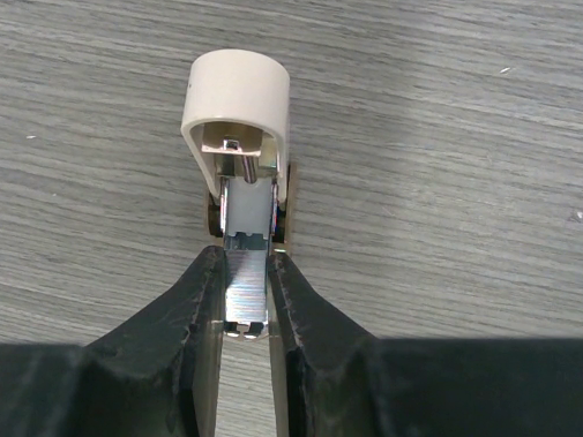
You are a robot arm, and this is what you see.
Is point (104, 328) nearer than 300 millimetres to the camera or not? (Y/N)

Y

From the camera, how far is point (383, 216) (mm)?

172 millimetres

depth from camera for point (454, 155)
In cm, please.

16.6 centimetres

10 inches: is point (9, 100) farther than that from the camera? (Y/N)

N

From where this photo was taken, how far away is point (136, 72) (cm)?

16.2 centimetres

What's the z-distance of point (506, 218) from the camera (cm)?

17.1 centimetres

